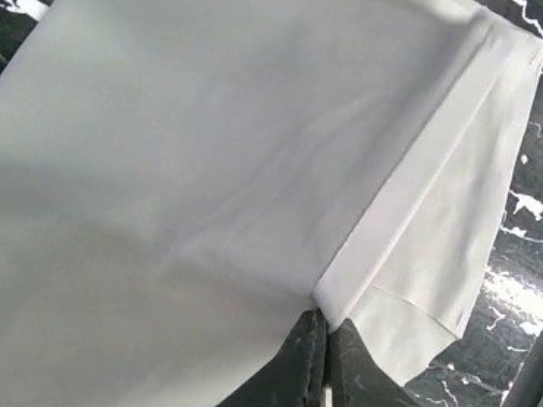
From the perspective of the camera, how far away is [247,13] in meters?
0.19

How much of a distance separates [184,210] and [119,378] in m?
0.06

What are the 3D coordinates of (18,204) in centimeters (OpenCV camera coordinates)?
(-7.5, 0.1, 18.0)

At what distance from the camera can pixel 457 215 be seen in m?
0.22

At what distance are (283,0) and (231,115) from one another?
42mm

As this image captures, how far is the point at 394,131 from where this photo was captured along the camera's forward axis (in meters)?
0.18

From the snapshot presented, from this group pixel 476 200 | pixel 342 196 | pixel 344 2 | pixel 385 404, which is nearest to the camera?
pixel 385 404

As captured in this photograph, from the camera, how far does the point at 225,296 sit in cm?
18.4

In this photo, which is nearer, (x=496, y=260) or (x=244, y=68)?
(x=244, y=68)

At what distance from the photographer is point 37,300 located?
18.1cm

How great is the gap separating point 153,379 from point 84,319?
0.03 metres

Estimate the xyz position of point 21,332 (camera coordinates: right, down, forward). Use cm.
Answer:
(-7.5, 3.9, 17.9)

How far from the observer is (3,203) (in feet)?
0.59

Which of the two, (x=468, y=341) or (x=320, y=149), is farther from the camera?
(x=468, y=341)

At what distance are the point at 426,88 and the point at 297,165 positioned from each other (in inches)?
1.96

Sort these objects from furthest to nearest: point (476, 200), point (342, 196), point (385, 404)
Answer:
point (476, 200) > point (342, 196) > point (385, 404)

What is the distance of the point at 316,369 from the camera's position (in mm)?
101

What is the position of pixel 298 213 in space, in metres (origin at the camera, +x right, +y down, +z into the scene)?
(0.008, 0.003, 0.174)

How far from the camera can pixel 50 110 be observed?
18.0 cm

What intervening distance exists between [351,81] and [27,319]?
12.6 centimetres

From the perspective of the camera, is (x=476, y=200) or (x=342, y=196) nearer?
(x=342, y=196)

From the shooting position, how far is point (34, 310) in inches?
7.09

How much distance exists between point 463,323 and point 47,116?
172 mm
